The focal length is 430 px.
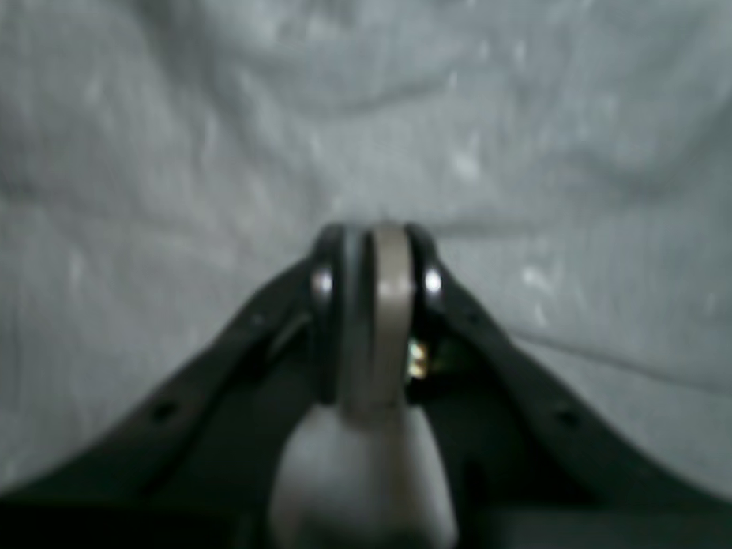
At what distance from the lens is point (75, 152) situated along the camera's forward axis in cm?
11.8

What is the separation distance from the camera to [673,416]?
117 mm

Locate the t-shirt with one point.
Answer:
[483, 132]

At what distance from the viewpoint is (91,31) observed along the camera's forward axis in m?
0.114

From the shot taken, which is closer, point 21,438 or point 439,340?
point 439,340

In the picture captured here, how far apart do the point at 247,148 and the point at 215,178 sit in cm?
1.2

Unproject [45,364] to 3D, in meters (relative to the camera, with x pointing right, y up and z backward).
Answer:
(-0.096, -0.027, -0.127)

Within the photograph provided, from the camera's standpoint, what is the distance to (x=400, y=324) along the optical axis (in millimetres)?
96

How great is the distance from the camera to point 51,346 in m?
0.126

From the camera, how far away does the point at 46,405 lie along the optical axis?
0.421 feet

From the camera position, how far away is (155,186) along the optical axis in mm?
119

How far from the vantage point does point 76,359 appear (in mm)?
126

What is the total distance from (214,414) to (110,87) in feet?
0.327

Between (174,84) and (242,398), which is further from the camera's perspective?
(174,84)

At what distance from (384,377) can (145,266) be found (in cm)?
7.6

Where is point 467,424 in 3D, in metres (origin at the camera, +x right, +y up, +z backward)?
(0.019, -0.028, -0.080)

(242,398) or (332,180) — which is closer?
(242,398)

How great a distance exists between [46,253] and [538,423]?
13.5 centimetres
